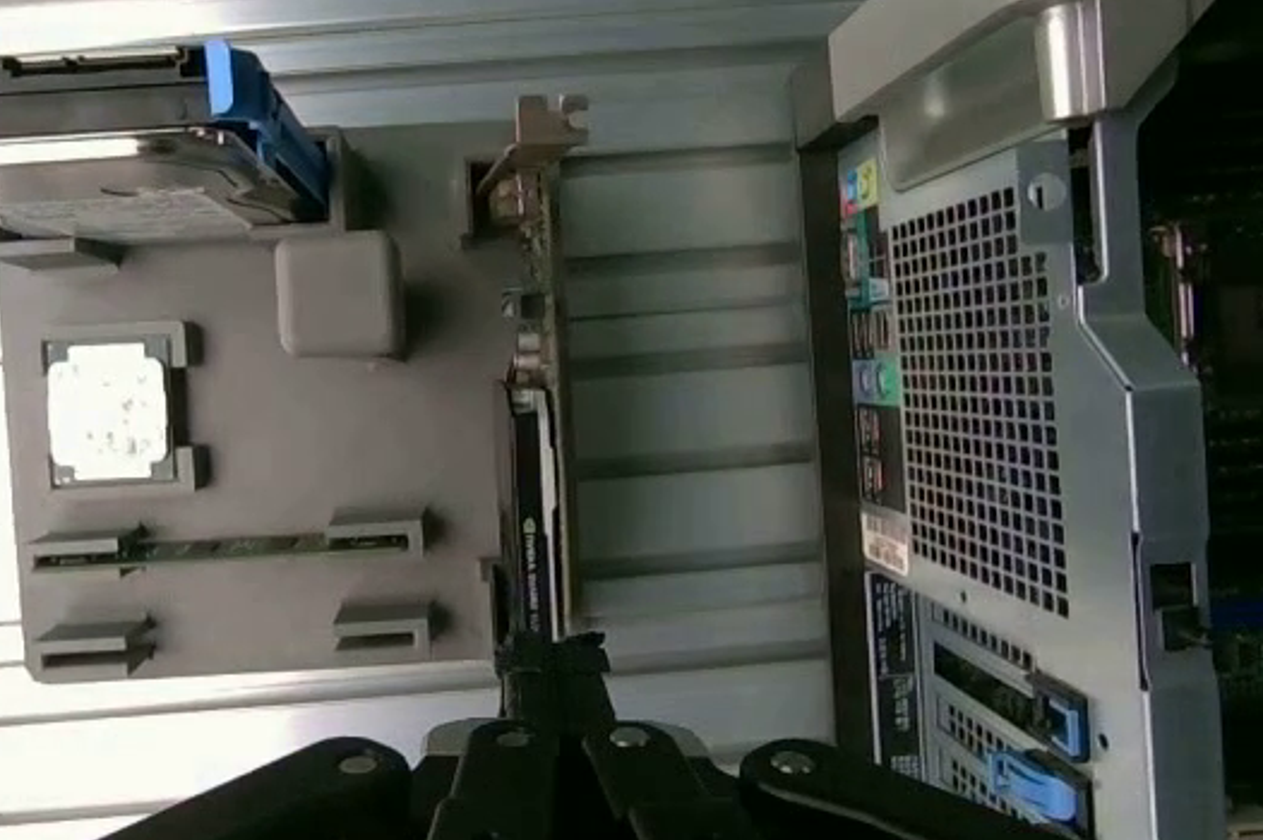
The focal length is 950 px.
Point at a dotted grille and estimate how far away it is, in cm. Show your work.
Pixel: (973, 298)
Edge pixels: (965, 203), (991, 586)
Apparent span = √((991 - 965)² + (586 - 203)²) = 384 px
Real span ≈ 11.1 cm
Distance = focal length × real span / apparent span = 950 × 11.1 / 384 = 27.5 cm
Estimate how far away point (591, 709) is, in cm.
13.1
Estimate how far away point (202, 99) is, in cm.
21.4
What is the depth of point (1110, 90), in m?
0.207
